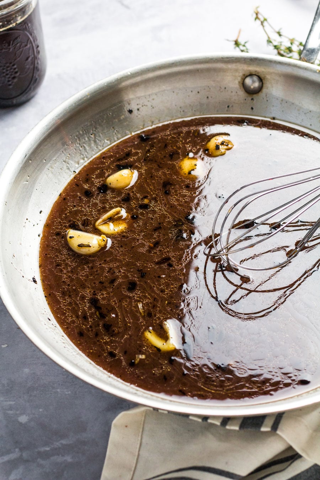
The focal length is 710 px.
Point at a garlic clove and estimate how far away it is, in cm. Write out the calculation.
Location: (86, 242)
Opposite edges: (66, 239), (110, 245)
Span in the image = √((110 - 66)² + (245 - 239)²) = 44 px
True span ≈ 2.9 cm
Depth = focal length · true span / span in the image = 710 · 2.9 / 44 = 46.8 cm
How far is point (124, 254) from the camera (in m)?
0.466
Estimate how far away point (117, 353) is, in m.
0.432
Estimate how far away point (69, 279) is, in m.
0.462
